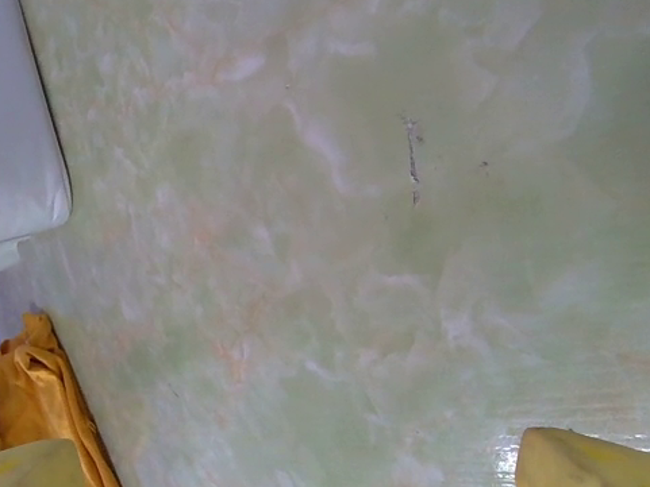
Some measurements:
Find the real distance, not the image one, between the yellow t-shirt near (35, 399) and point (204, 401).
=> 31 cm
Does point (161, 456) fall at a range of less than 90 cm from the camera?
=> Yes
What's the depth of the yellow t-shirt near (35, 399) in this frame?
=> 52 cm
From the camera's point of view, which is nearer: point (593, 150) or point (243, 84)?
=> Point (593, 150)
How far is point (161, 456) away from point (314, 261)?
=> 27 cm
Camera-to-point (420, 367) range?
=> 19 cm
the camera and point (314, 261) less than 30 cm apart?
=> Yes
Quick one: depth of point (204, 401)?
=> 32 cm
